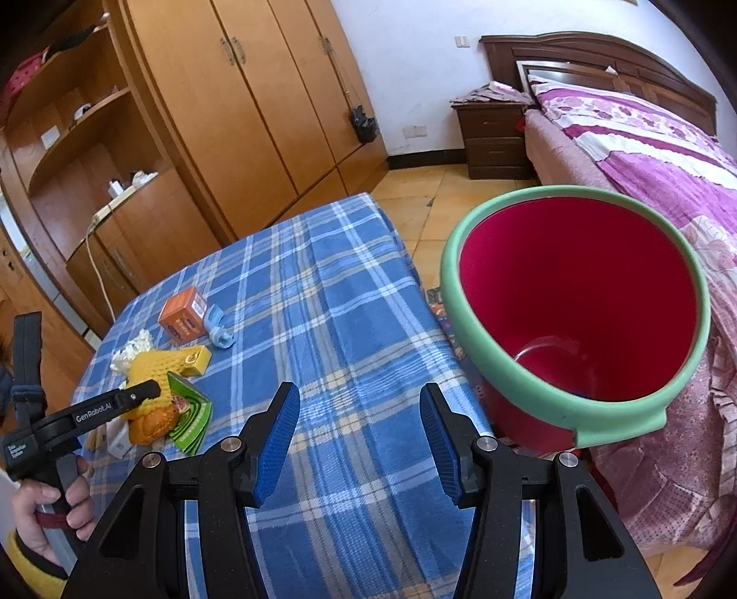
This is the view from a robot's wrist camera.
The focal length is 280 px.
From the camera's point of view, is the surface at (x=186, y=119) more than 350 mm away? (yes/no) Answer: yes
Distance of the surface at (x=317, y=507) from camera < 70 mm? (yes/no) Answer: no
Quick one: depth of the surface at (x=249, y=305) (mm)? Answer: 302 mm
camera to the surface at (x=211, y=291) distance pls
Use mm. Answer: 360 mm
